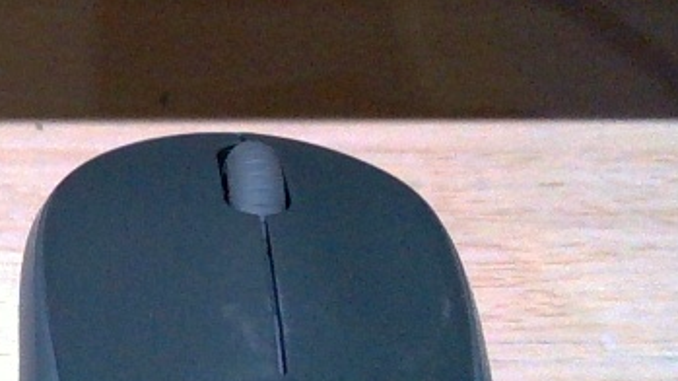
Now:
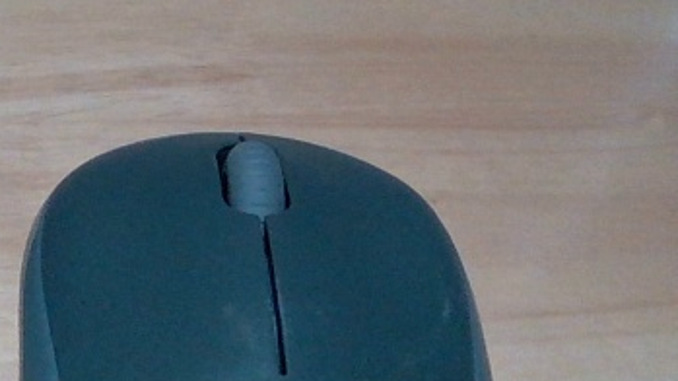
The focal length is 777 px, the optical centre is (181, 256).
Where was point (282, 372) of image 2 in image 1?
moved
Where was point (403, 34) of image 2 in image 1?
out of view
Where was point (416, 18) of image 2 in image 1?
out of view
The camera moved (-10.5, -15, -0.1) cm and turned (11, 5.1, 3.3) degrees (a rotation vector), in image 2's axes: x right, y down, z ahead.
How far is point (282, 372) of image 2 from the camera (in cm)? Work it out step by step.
In image 1: it moved, so can't triangulate
Depth by eye: about 7.9 cm
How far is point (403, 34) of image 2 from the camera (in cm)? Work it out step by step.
In image 1: out of view, so can't triangulate
Depth by eye: about 25.5 cm
